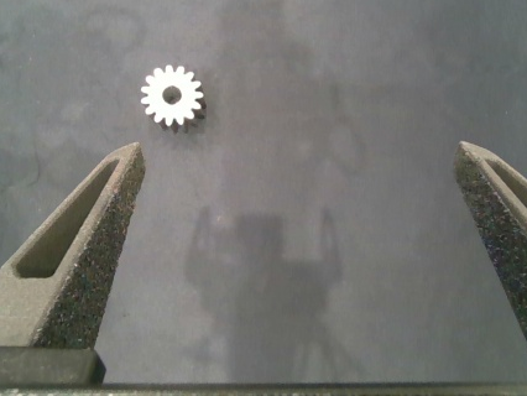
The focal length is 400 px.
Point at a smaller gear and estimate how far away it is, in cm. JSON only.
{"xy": [172, 100], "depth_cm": 34.7}
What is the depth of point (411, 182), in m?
0.365
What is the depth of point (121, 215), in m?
0.109
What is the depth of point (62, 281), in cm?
7.6
